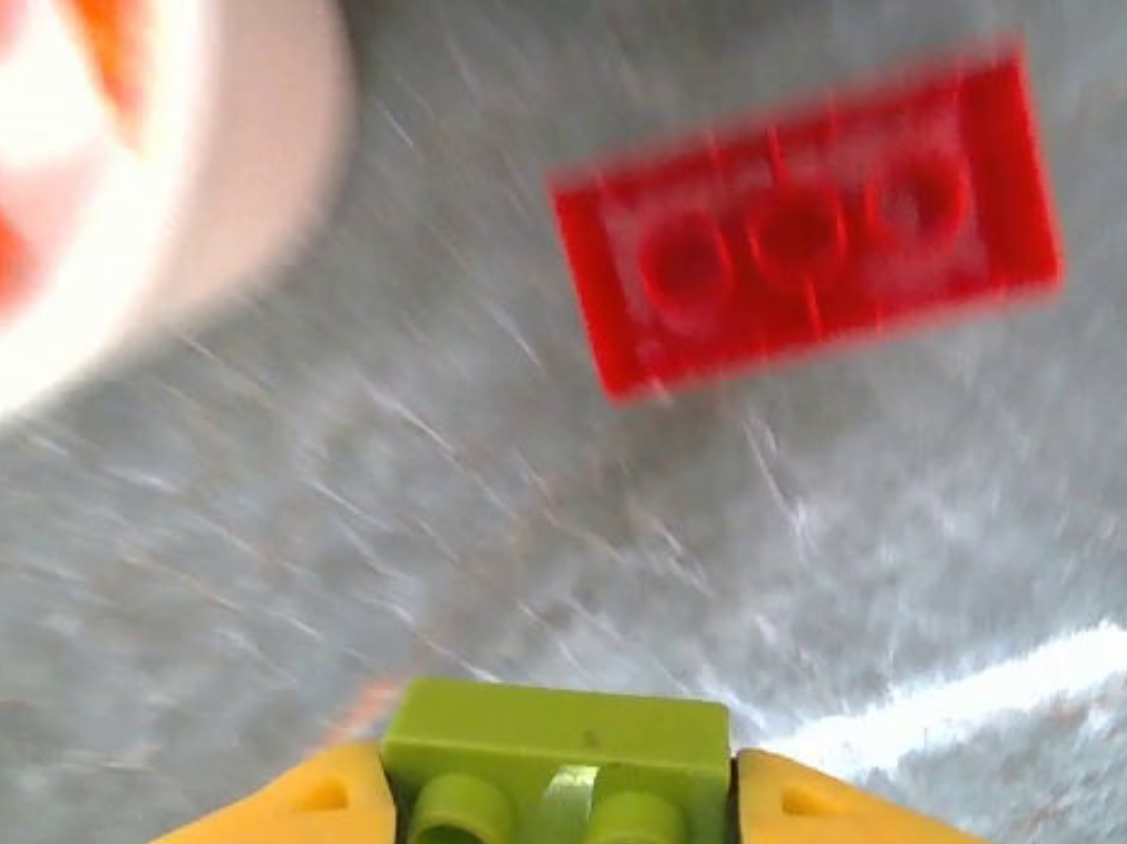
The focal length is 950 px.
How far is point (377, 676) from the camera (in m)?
0.180
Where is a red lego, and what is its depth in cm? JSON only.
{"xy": [860, 215], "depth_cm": 12.8}
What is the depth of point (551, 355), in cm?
16.1
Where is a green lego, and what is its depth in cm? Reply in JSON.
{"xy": [563, 809], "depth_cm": 8.0}
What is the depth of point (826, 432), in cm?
15.5
